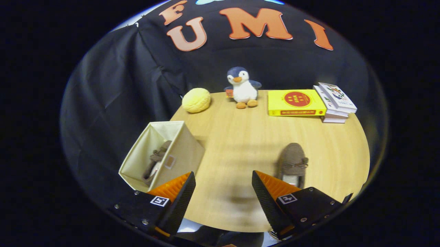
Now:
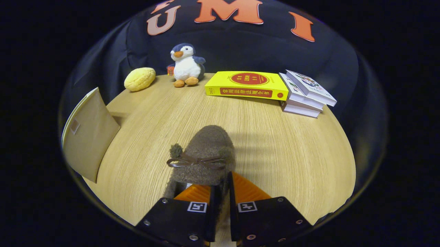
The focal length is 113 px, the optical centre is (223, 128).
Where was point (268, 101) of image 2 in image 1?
[312, 116]
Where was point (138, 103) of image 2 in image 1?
[209, 125]
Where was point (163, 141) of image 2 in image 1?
[254, 156]
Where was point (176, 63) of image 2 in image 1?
[234, 87]
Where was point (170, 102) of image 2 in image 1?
[243, 124]
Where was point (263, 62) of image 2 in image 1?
[298, 76]
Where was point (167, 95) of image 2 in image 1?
[236, 117]
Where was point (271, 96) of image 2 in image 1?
[315, 114]
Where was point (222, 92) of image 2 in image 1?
[282, 113]
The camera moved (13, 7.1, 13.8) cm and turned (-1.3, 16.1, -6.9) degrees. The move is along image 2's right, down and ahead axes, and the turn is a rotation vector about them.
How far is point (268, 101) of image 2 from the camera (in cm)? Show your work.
Match in image 1: (312, 116)
Lens distortion: too large to triangulate
Depth by eye: about 34.1 cm
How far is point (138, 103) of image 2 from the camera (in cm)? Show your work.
Match in image 1: (209, 125)
Lens distortion: too large to triangulate
Depth by eye: about 34.6 cm
